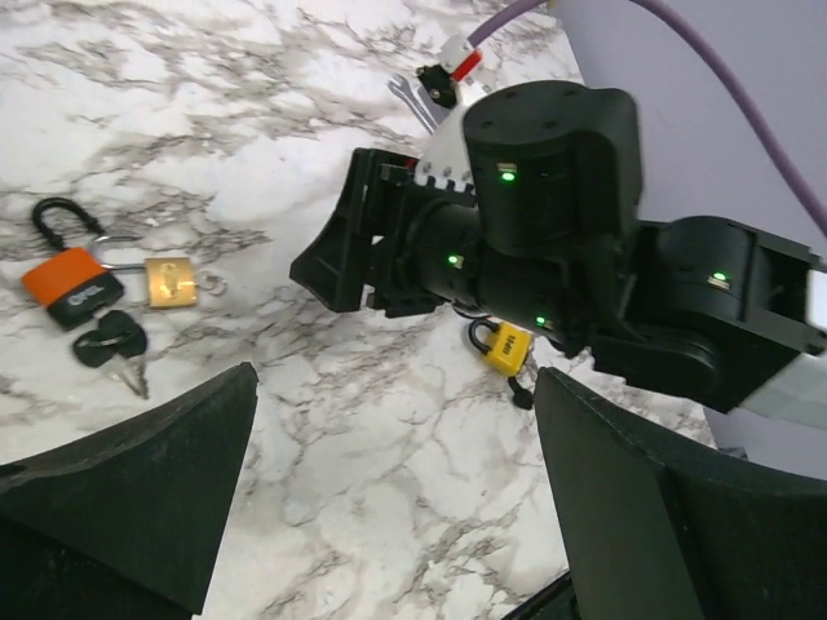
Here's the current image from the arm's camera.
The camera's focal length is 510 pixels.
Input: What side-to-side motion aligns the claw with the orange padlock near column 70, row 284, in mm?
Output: Left by 218 millimetres
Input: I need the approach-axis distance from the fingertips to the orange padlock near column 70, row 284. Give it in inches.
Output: 5.6 inches
